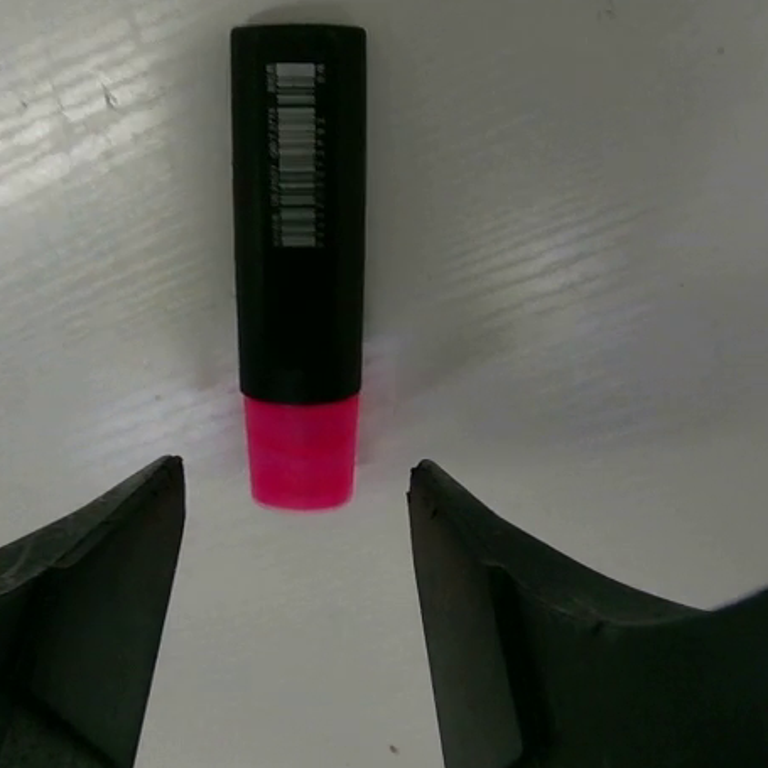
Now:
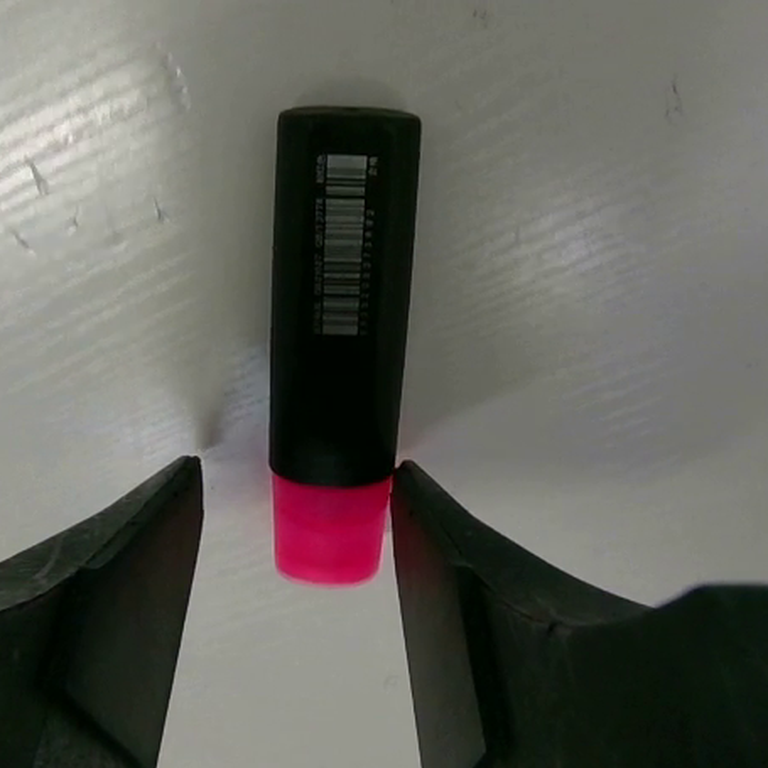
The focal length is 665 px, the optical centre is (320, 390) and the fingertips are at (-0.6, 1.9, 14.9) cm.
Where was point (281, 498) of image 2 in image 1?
[253, 422]
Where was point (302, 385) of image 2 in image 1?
[263, 299]
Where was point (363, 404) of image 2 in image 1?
[324, 320]
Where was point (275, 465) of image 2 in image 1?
[246, 388]
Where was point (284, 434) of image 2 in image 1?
[248, 352]
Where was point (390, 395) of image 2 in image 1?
[350, 314]
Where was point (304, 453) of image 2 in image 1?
[273, 371]
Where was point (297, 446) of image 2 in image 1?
[266, 365]
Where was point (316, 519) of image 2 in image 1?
[288, 441]
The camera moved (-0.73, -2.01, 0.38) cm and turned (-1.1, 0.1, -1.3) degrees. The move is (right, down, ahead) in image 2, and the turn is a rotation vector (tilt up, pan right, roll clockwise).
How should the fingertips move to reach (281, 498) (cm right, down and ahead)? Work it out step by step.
Same point in image 1: (253, 422)
Lens distortion: small
Corrected for the turn = (253, 422) rotated by (1.1, -0.1, 1.3) degrees = (251, 408)
Disparity in y = 408 − 498 = -90 px
Pixels from centre = 408 − 390 = 18 px
Depth = (focal length × move down − pixels from centre × move ahead) ÷ disparity = (665 × (-2.01) − 18 × 0.38) ÷ (-90) = (-1336.65 − 6.84) ÷ (-90) = -1343.49 ÷ (-90) = 14.9 cm
Right of the camera = (x − centre x) × depth ÷ focal length = (281 − 320) × 14.9 ÷ 665 = -0.9 cm
Down from the camera = (y − centre y) × depth ÷ focal length = (498 − 390) × 14.9 ÷ 665 = 2.4 cm
From the fingertips = (right, down, depth) − fingertips = (-0.9, 2.4, 14.9) − (-0.6, 1.9, 14.9) = (-0.3, 0.5, 0.0) cm
Would the fingertips close on that exact spot? yes
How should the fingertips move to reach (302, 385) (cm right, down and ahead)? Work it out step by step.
Same point in image 1: (263, 299)
Lens distortion: small
Corrected for the turn = (263, 299) rotated by (1.1, -0.1, 1.3) degrees = (264, 285)
Disparity in y = 285 − 385 = -100 px
Pixels from centre = 285 − 390 = -105 px
Depth = (focal length × move down − pixels from centre × move ahead) ÷ disparity = (665 × (-2.01) − (-105) × 0.38) ÷ (-100) = (-1336.65 − (-39.9)) ÷ (-100) = -1296.75 ÷ (-100) = 13.0 cm
Right of the camera = (x − centre x) × depth ÷ focal length = (302 − 320) × 13.0 ÷ 665 = -0.4 cm
Down from the camera = (y − centre y) × depth ÷ focal length = (385 − 390) × 13.0 ÷ 665 = -0.1 cm
From the fingertips = (right, down, depth) − fingertips = (-0.4, -0.1, 13.0) − (-0.6, 1.9, 14.9) = (0.2, -2.0, -1.9) cm
Would the fingertips close on that exact spot? no
